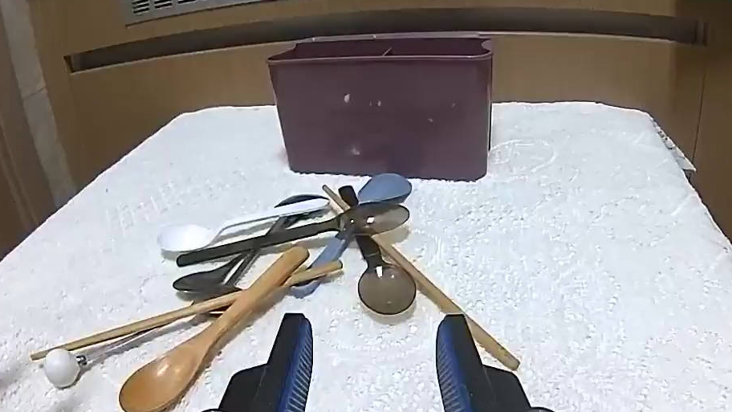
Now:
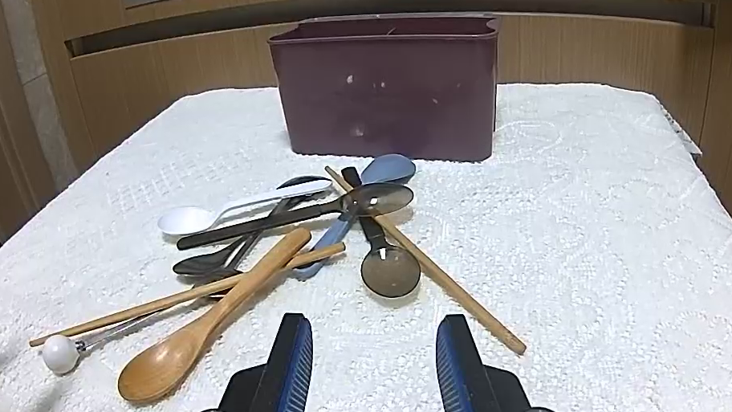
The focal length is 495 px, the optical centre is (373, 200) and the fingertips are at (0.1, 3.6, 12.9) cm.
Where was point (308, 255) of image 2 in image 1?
[306, 273]
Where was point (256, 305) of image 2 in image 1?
[254, 322]
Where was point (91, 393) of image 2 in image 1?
[91, 407]
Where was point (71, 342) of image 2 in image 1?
[72, 356]
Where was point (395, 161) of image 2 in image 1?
[391, 180]
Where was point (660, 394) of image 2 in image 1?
[650, 408]
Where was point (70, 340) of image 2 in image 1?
[71, 354]
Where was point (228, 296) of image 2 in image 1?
[227, 313]
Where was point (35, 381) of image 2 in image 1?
[36, 394]
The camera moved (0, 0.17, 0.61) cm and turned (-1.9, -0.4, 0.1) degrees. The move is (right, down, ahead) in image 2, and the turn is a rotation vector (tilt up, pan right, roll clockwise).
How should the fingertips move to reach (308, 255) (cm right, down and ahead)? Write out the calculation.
Same point in image 1: (306, 273)
Lens distortion: small
With the camera's turn undone = (306, 273) rotated by (1.9, 0.4, -0.1) degrees = (310, 256)
Disparity in x = 310 - 308 = 2 px, too small to triangulate
Estimated depth ≈ 29.0 cm
Right of the camera = (x - centre x) · depth / focal length = (308 - 373) · 29.0 / 495 = -3.8 cm
Down from the camera = (y - centre y) · depth / focal length = (255 - 200) · 29.0 / 495 = 3.2 cm
Offset = (right, down, depth) - fingertips = (-3.8, 3.2, 29.0) - (0.1, 3.6, 12.9) = (-3.9, -0.4, 16.1) cm
Is that point where the fingertips would close? no
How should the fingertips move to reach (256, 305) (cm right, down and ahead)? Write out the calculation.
Same point in image 1: (254, 322)
Lens distortion: small
With the camera's turn undone = (254, 322) rotated by (1.9, 0.4, -0.1) degrees = (259, 305)
Disparity in x = 259 - 256 = 3 px, too small to triangulate
Estimated depth ≈ 27.1 cm
Right of the camera ≈ -6.6 cm
Down from the camera ≈ 6.0 cm
Offset = (right, down, depth) - fingertips = (-6.6, 6.0, 27.1) - (0.1, 3.6, 12.9) = (-6.7, 2.4, 14.2) cm
Is that point where the fingertips would close? no
